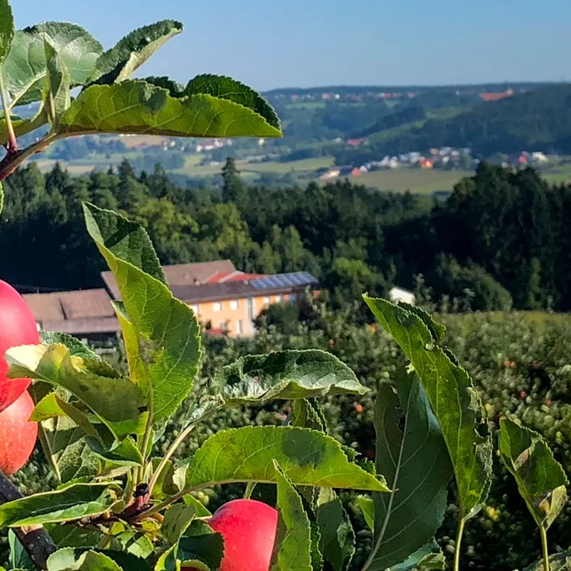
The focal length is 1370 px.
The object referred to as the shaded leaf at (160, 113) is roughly 0.092 metres long.
